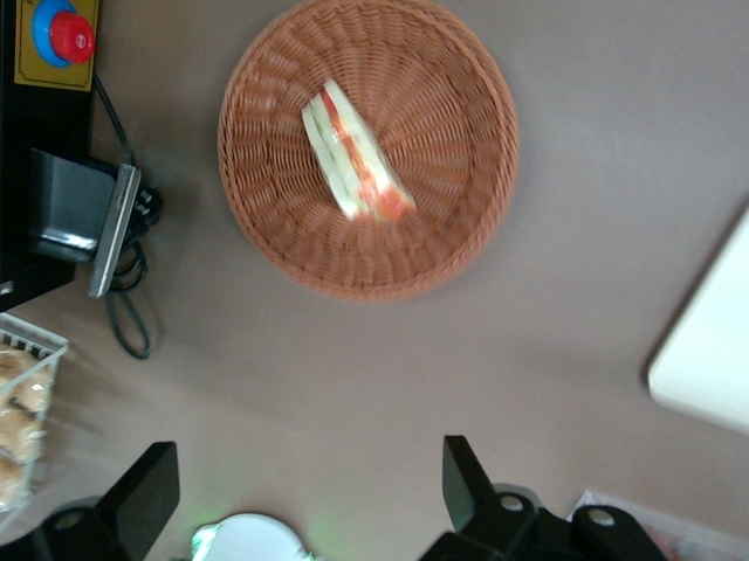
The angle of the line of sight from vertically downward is 19 deg.
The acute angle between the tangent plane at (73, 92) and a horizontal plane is 87 deg.
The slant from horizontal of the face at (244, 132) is 55 deg.
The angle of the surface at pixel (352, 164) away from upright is 51 deg.
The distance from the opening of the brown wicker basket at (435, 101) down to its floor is 41 millimetres.
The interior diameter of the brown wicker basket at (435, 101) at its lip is 274 millimetres.
